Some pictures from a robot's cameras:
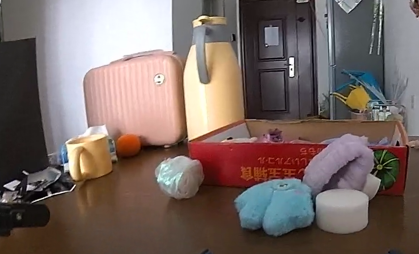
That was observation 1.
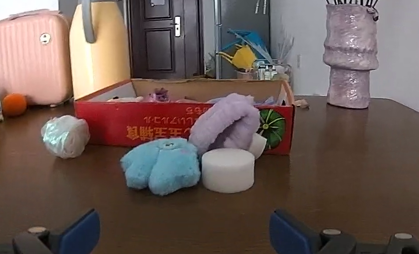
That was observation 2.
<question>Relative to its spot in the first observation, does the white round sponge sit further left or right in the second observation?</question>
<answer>Left.</answer>
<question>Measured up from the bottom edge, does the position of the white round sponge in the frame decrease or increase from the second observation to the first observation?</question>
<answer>Decrease.</answer>
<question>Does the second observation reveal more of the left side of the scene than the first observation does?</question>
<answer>No.</answer>
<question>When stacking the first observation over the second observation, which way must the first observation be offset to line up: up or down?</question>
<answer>Up.</answer>
